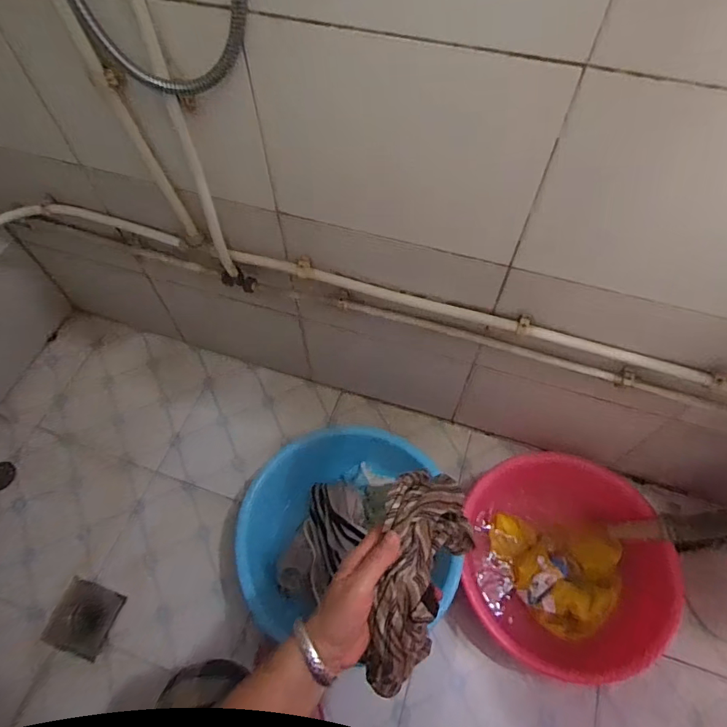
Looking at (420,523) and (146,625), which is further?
(146,625)

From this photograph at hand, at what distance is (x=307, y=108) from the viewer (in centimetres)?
56.2

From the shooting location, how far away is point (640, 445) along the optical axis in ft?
2.952

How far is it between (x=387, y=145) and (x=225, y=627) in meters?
0.838

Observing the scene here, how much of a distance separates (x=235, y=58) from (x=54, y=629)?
920 millimetres

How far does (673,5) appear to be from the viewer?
0.358 m

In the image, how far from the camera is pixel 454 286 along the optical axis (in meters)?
0.709

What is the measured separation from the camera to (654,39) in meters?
0.376

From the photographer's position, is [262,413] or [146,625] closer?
[146,625]

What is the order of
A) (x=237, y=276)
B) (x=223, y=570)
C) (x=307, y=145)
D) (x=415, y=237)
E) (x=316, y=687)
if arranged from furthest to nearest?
1. (x=223, y=570)
2. (x=237, y=276)
3. (x=415, y=237)
4. (x=307, y=145)
5. (x=316, y=687)

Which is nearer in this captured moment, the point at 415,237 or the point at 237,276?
the point at 415,237

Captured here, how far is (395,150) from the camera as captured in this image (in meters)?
0.608

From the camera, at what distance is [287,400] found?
1.068 m

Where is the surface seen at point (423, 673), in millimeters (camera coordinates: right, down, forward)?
(100, 518, 799)

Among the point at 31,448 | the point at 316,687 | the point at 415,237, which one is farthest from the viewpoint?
the point at 31,448

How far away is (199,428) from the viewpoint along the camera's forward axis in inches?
41.28

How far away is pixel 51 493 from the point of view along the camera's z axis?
103.5cm

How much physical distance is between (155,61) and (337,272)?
34.6 cm

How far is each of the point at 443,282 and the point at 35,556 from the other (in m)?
0.948

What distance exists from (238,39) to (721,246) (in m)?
0.570

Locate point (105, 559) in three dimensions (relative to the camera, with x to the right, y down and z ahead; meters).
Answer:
(-0.492, 0.374, 0.911)

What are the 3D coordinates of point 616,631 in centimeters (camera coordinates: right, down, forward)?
(41.0, 43.5, 77.5)

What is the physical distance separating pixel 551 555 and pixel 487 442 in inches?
9.78
